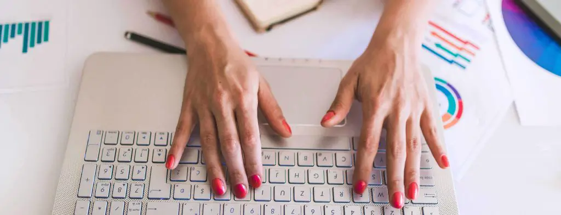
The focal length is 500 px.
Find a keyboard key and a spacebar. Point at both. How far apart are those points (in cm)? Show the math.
Keyboard key: pixel (87, 180), depth ≈ 45.1 cm
Spacebar: pixel (305, 142), depth ≈ 48.2 cm
Offset in the image plane ≈ 20.3 cm
Depth offset = 48.2 − 45.1 = 3.1 cm
Distance = √(offset in the image plane² + depth offset²) = √(20.3² + 3.1²) = 20.5 cm
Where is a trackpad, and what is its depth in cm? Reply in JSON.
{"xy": [302, 91], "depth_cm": 51.1}
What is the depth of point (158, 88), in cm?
50.4
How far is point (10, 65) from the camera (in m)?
0.522
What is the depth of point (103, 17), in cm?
56.0
